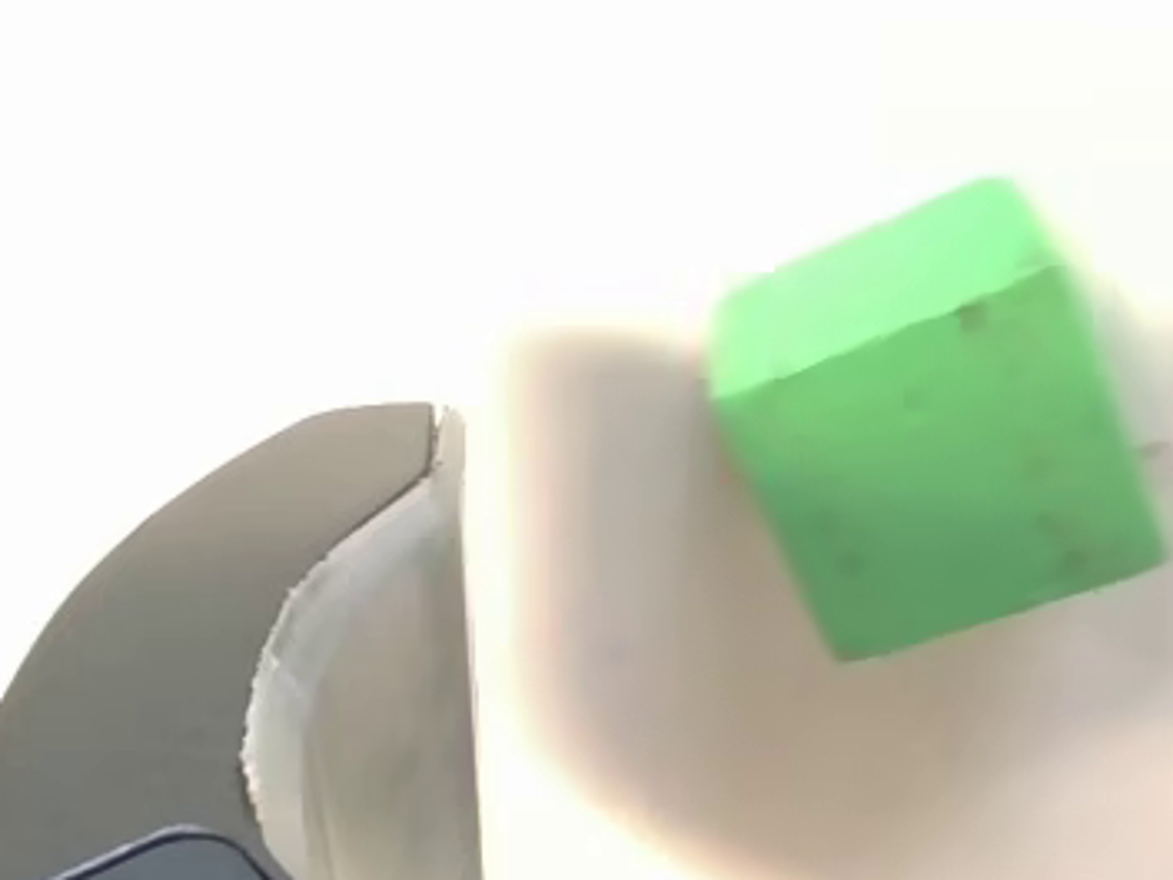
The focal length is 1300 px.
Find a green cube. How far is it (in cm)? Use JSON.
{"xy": [908, 386], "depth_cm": 14.6}
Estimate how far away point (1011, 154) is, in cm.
16.4
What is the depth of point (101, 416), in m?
0.213
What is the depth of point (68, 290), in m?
0.202
